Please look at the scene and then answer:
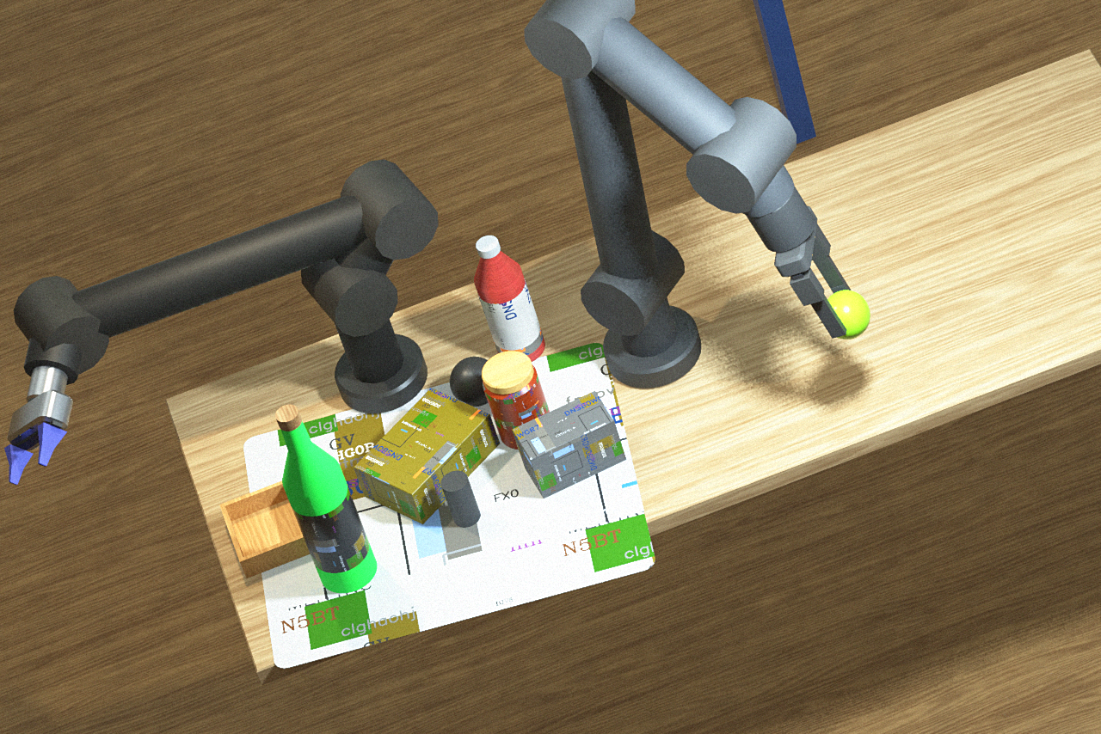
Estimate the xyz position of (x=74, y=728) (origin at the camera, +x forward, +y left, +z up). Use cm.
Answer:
(643.1, 71.5, -54.3)

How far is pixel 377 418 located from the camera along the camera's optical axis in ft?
18.78

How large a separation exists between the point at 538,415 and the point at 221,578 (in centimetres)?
114.1

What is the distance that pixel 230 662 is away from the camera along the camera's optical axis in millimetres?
6453

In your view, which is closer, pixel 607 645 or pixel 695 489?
pixel 695 489

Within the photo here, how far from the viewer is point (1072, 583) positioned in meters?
6.18

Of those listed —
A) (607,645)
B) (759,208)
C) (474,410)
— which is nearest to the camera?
(759,208)

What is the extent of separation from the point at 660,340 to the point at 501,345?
0.746 feet

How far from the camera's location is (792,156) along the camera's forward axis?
6.95 meters

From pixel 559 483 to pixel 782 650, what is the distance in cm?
79.6

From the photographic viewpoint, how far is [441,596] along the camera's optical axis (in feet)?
17.95

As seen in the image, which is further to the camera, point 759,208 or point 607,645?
point 607,645

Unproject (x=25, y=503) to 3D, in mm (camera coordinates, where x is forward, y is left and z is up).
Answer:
(6793, 832, -216)

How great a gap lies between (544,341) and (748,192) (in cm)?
63.8

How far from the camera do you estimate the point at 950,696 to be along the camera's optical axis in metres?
6.09

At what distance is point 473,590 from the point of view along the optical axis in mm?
5465

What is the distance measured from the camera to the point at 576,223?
6954mm
